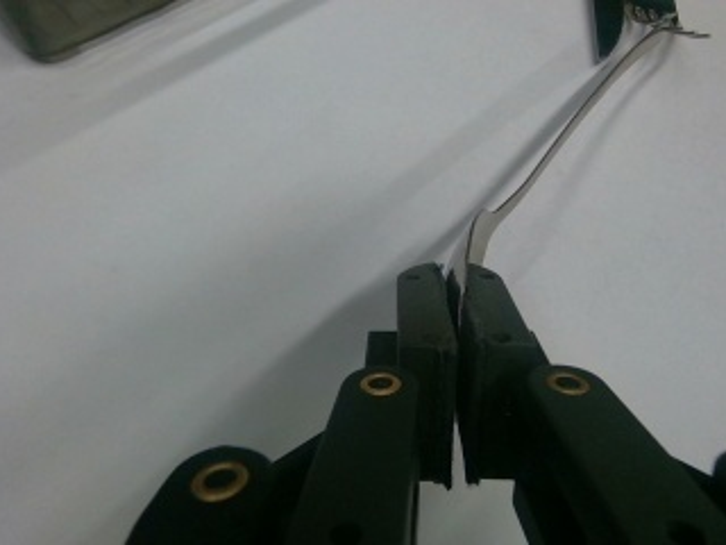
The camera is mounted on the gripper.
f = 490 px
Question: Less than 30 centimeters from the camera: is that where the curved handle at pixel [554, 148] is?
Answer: yes

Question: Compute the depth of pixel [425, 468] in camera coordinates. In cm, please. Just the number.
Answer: 7.9

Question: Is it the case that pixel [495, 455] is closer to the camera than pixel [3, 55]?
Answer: yes

